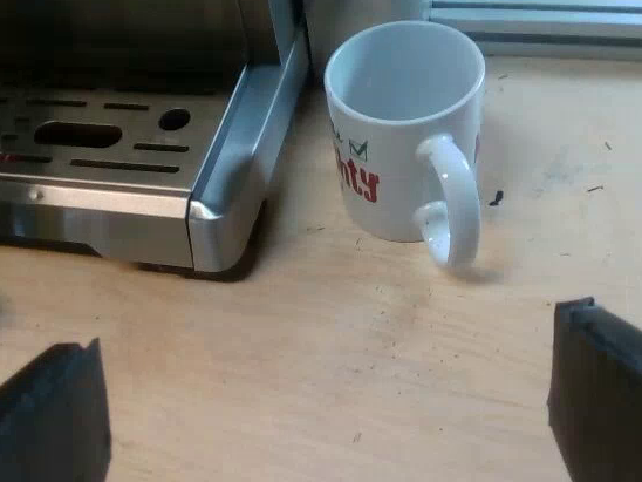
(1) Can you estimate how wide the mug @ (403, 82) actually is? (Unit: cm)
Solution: 7.6 cm
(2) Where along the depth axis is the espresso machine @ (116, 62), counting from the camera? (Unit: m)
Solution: 0.466 m
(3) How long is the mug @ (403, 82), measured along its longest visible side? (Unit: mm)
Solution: 121 mm
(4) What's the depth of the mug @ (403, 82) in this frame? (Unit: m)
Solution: 0.414 m
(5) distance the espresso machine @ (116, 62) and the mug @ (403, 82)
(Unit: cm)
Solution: 18.8 cm
